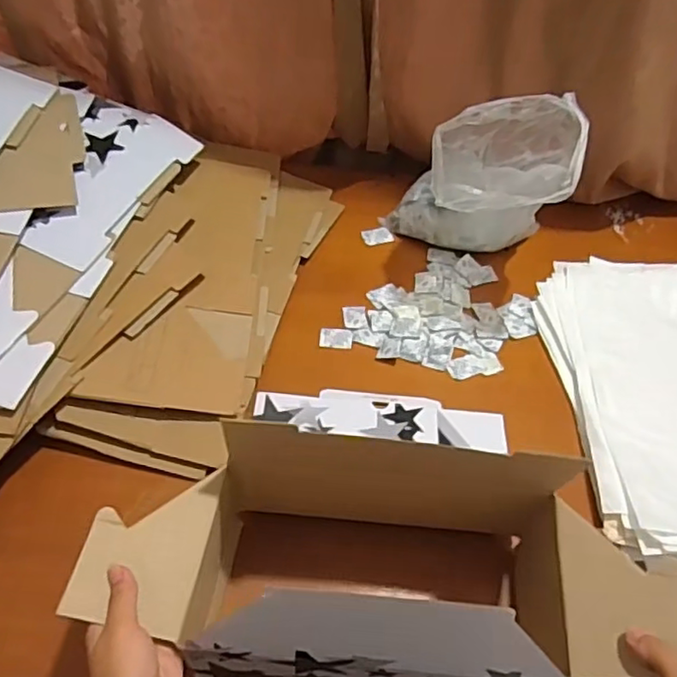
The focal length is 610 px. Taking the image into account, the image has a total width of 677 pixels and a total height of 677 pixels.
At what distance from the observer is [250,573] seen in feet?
1.94

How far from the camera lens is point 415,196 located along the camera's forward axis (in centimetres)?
85.9

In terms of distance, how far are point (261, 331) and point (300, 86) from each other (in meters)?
0.36

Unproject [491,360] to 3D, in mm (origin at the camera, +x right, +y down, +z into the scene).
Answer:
(188, 27, 754)

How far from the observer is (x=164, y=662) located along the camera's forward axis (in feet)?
1.38

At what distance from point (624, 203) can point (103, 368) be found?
2.765 feet

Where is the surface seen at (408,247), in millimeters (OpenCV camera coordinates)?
(99, -130, 873)

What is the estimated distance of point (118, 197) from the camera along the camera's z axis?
747 mm

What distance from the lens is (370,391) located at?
71.3 centimetres

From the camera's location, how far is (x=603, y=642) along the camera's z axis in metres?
0.44

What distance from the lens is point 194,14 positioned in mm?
776

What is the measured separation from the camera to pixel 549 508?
52.1 cm

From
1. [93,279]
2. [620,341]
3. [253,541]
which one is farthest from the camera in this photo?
[620,341]

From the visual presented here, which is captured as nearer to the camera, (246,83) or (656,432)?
(656,432)

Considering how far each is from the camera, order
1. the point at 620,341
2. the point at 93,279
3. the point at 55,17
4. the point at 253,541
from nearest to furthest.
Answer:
the point at 253,541 → the point at 93,279 → the point at 620,341 → the point at 55,17

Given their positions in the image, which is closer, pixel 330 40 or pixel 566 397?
pixel 566 397

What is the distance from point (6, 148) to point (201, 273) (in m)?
0.27

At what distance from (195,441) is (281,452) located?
11.5cm

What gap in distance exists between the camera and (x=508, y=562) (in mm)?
603

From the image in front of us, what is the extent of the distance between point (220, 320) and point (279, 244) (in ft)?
0.51

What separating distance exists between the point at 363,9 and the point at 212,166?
29.6 cm

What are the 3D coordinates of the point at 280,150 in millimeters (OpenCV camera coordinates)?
(-89, -291, 945)

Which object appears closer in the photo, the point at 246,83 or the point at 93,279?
the point at 93,279
